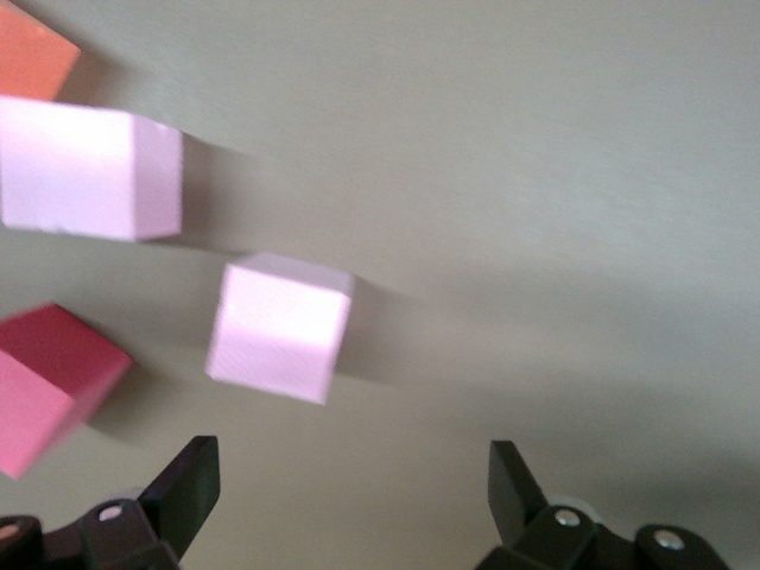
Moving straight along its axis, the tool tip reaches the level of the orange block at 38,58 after 9cm.
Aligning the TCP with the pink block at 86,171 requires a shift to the left.
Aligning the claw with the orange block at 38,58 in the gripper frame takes 17cm to the left and 18cm up.
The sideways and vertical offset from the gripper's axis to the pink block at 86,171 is 13cm to the left and 11cm up.
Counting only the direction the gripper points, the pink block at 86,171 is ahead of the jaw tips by 6cm.
